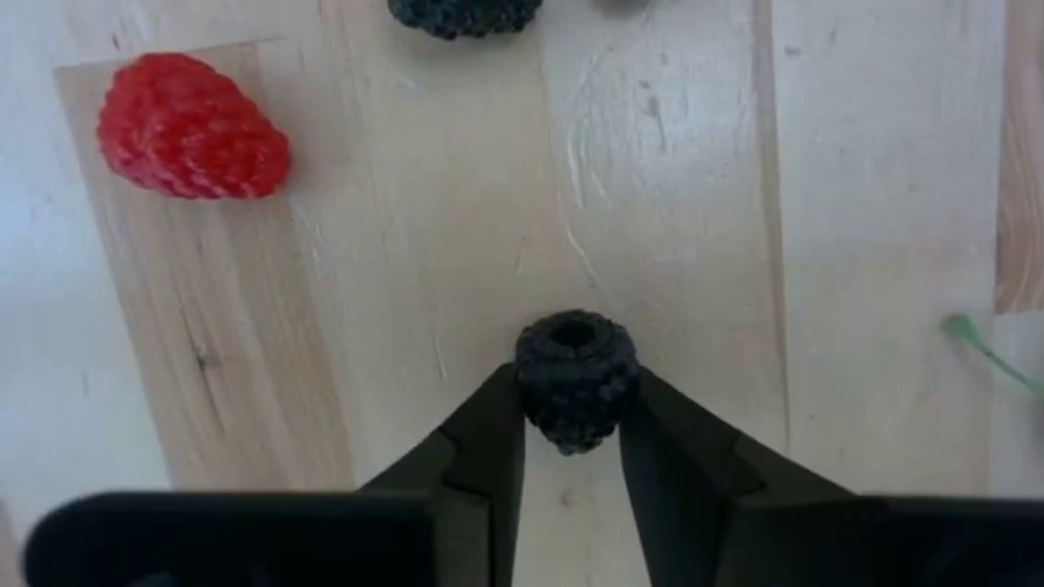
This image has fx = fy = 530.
Query: Where should a robot be, left or right of the raspberry, to push it away from the side edge of the picture it's nearest?
Result: Left
Query: For someone standing behind the camera and looking the same way, is the raspberry to their left or right?
Result: Left
